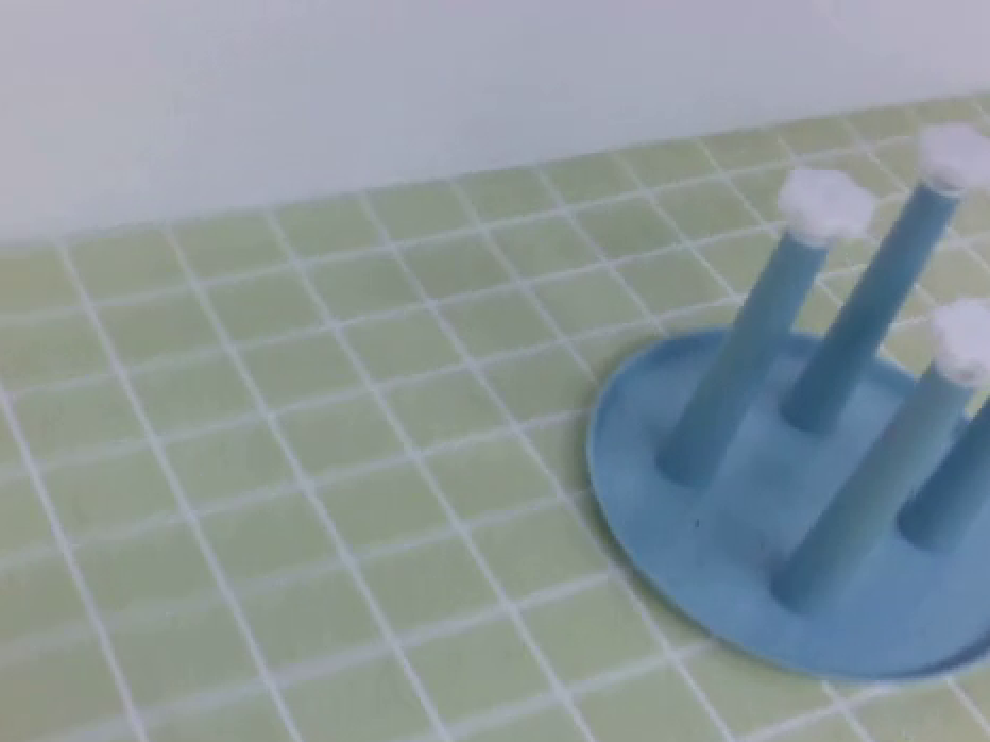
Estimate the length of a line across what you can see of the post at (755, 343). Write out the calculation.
Actual size ≈ 12.9 cm
Edges: (686, 483), (840, 173)
Size in pixels = sqrt((840 - 686)^2 + (483 - 173)^2) = 346 px
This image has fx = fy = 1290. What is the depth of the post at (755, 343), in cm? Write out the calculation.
Depth = focal length * actual size / size in pixels = 1290 * 12.9 / 346 = 48.1 cm
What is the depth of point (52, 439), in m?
0.495
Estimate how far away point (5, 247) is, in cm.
55.8
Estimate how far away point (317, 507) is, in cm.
49.0
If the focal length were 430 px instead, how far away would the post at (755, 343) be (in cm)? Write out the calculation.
Depth = focal length * actual size / size in pixels = 430 * 12.9 / 346 = 16.0 cm
